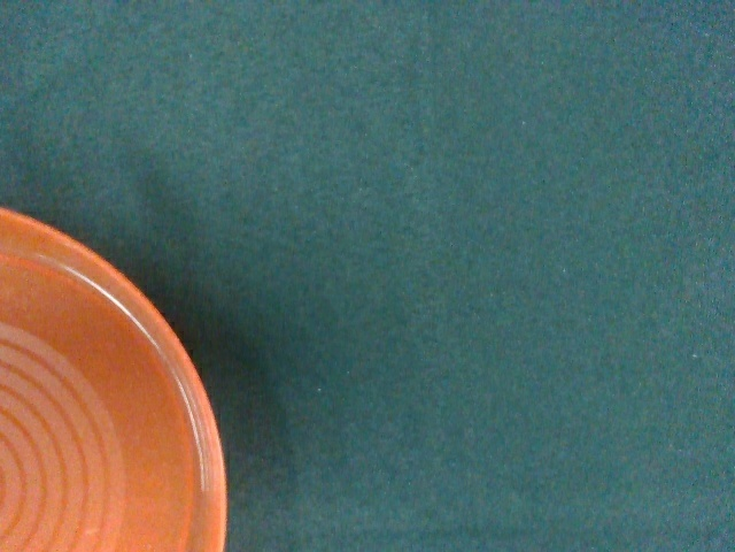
From the camera, how far is the spot at pixel (443, 254)?
[A] 23.0 centimetres
[B] 32.7 centimetres
[C] 46.3 centimetres
-> A
What is the distance between the camera and the spot at pixel (292, 204)?
[A] 23.1 centimetres
[B] 11.3 centimetres
-> A
How far does the spot at pixel (712, 276) lie from the point of view of this shot?
[A] 46.9 centimetres
[B] 22.9 centimetres
[C] 197.7 centimetres
[D] 96.3 centimetres
-> B
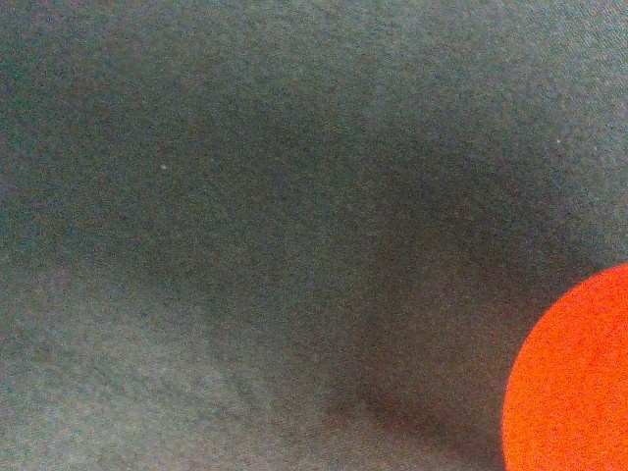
From the camera, how far is the spot at pixel (152, 212)?
[A] 13.9 centimetres
[B] 7.8 centimetres
[C] 24.5 centimetres
-> A
What is the distance between the camera and the spot at pixel (189, 313)?
[A] 13.8 centimetres
[B] 9.3 centimetres
[C] 20.5 centimetres
[D] 6.3 centimetres
-> A
How far does the spot at pixel (302, 181) lie from the point of view of this shot?
[A] 2.9 centimetres
[B] 6.3 centimetres
[C] 13.8 centimetres
[D] 30.0 centimetres
-> C
